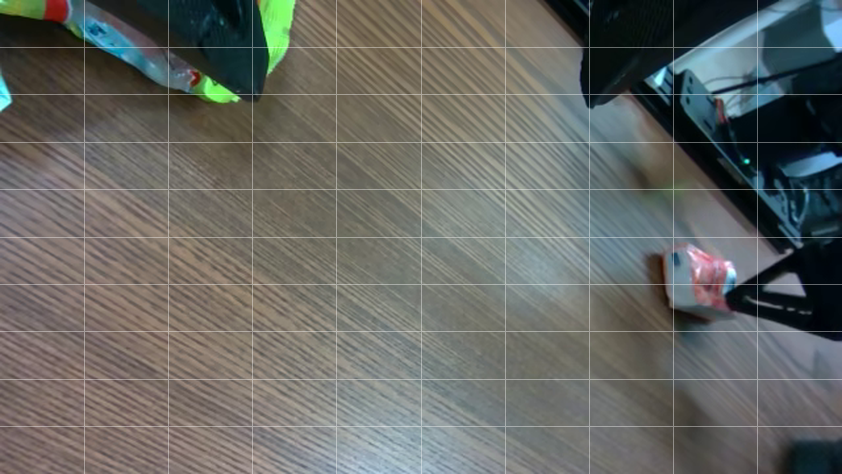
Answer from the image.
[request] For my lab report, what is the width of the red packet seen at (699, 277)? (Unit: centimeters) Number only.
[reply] 5.9
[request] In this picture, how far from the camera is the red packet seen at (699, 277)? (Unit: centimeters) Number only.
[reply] 34.0
